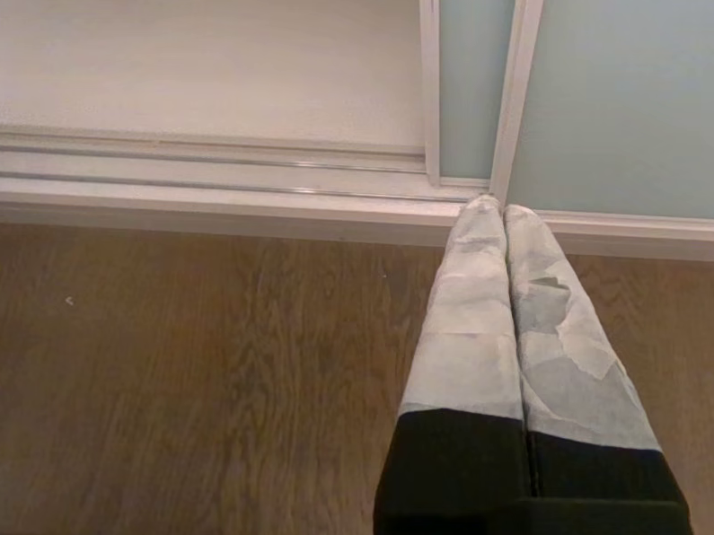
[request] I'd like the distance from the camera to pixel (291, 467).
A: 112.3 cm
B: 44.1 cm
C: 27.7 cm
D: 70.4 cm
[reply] D
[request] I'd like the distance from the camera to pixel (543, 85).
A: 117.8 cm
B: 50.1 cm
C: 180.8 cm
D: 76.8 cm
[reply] B
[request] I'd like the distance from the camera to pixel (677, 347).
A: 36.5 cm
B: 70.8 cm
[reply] B
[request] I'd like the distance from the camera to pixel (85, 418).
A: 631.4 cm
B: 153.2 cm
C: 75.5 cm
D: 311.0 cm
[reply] C
